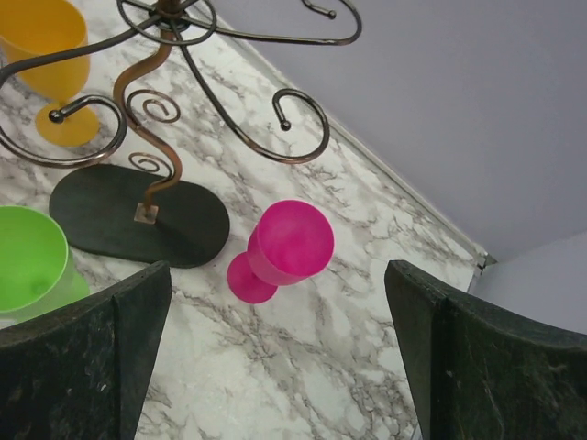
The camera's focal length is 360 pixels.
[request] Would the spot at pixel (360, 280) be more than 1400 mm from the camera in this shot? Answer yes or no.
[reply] No.
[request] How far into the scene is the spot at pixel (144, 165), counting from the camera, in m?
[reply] 0.508 m.
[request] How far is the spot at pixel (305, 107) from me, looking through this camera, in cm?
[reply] 65.7 cm.
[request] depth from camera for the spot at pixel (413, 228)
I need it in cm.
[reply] 65.3 cm.
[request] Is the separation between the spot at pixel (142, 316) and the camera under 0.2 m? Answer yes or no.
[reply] Yes.
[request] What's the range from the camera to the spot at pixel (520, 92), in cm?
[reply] 48.9 cm.
